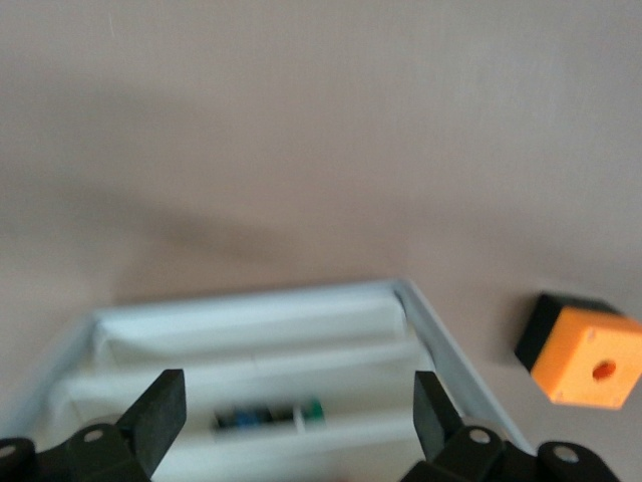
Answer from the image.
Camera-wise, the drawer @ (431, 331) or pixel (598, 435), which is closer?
The drawer @ (431, 331) sits closer.
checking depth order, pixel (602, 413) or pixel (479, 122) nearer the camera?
Pixel (479, 122).
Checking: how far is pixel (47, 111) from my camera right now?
0.277 m or so.
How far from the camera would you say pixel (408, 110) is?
It's roughly 0.298 m from the lens.
